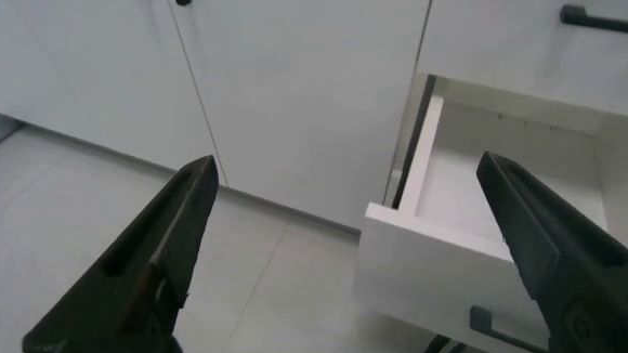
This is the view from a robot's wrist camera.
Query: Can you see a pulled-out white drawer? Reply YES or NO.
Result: YES
